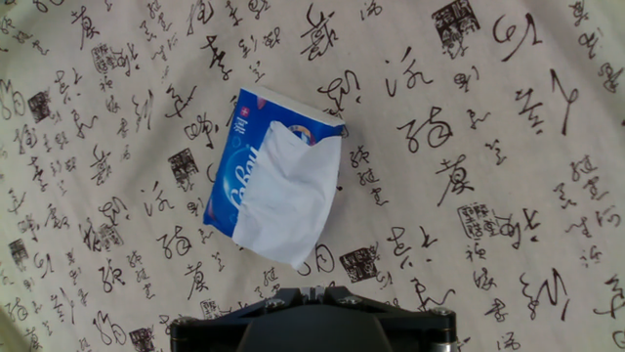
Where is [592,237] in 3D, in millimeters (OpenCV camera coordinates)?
(218, 43, 351)

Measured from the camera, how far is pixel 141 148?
0.482 m

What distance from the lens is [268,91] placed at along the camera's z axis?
0.420m

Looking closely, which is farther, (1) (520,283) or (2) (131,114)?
(2) (131,114)

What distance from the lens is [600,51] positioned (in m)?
0.326

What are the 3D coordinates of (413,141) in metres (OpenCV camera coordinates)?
(0.085, -0.036, 0.388)

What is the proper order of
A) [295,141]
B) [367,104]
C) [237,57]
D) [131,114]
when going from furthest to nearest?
1. [131,114]
2. [237,57]
3. [367,104]
4. [295,141]

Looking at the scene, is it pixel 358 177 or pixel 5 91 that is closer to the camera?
pixel 358 177

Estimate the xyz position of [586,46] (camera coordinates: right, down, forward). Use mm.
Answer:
(201, -101, 329)

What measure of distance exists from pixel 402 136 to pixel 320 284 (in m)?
0.169

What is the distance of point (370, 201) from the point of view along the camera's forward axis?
1.345 ft

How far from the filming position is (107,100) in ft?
1.641

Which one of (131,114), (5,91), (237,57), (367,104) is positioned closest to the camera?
(367,104)

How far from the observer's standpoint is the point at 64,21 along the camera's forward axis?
0.492 m

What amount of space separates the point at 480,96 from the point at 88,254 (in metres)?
0.489

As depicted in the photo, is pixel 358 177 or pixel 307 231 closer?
pixel 307 231

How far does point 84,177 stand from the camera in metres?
0.535

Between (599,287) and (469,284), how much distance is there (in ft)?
0.325

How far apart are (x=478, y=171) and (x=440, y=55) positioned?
102 millimetres

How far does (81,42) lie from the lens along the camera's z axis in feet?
1.637

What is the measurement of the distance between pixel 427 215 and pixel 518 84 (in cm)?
13.0

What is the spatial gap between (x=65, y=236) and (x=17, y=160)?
11.9 cm

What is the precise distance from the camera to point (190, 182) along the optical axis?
0.482 m
